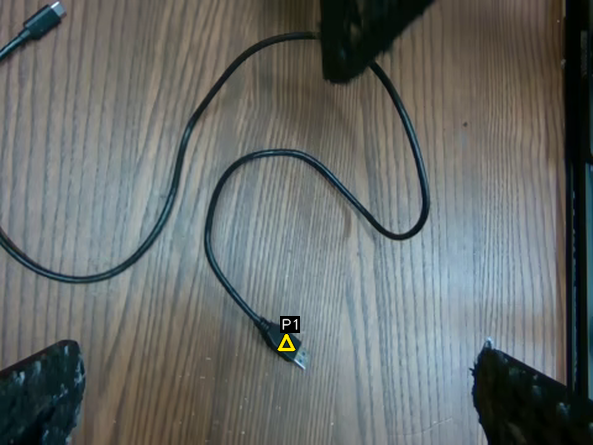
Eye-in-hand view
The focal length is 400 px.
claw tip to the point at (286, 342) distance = 0.191 meters.
